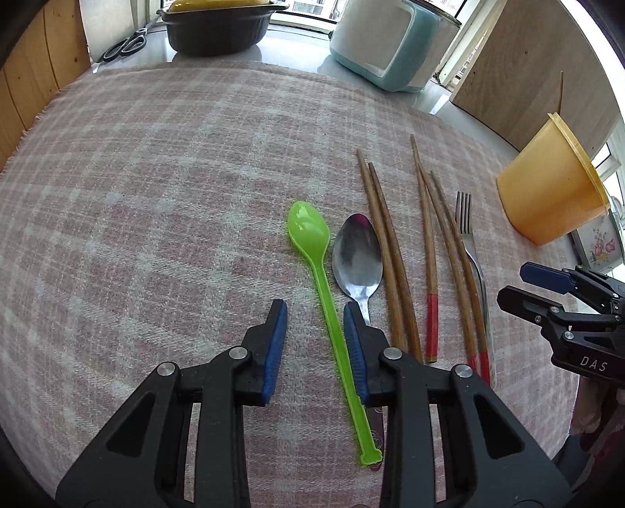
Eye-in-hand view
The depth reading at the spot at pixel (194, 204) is 14 cm.
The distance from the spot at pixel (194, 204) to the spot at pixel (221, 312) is 7 cm.
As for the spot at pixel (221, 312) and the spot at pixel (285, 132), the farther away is the spot at pixel (285, 132).
